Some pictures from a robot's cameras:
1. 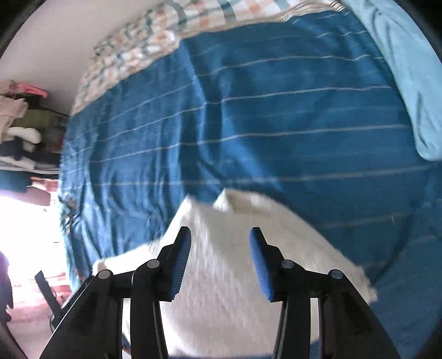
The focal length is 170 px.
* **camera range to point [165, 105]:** 0.33 m
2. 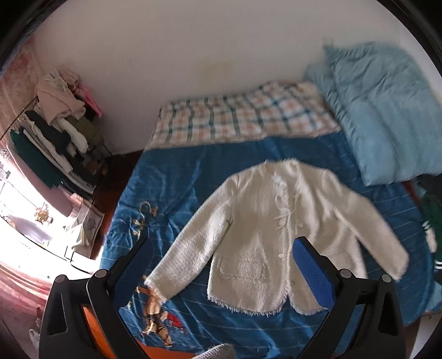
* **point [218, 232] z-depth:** 0.55 m
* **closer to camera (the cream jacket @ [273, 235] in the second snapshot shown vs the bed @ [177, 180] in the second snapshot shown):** the cream jacket
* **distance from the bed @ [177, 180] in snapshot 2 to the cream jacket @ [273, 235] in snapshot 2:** 0.50 m
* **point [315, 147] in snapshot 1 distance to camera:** 0.21 m
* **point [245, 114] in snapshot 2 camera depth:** 0.95 m
